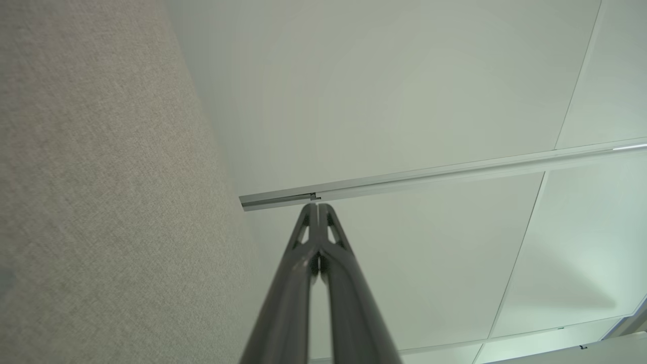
- Is the point at column 422, row 77 nearer than 25 centimeters to the camera or not? True or false?
- False
- Please identify which of the point at column 66, row 268 and the point at column 441, row 115 is nearest the camera.
- The point at column 66, row 268
- Pick the nearer of the point at column 181, row 104 and the point at column 588, row 56.
- The point at column 181, row 104
